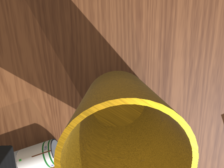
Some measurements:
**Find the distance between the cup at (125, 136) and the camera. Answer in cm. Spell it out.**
Eighteen centimetres

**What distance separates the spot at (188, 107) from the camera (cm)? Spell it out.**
Nineteen centimetres

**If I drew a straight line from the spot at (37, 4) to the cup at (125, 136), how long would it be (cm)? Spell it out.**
Eleven centimetres

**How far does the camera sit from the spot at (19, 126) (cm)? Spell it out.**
Nineteen centimetres

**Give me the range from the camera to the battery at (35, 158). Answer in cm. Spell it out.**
Eighteen centimetres

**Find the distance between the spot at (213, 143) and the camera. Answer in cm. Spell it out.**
Twenty centimetres

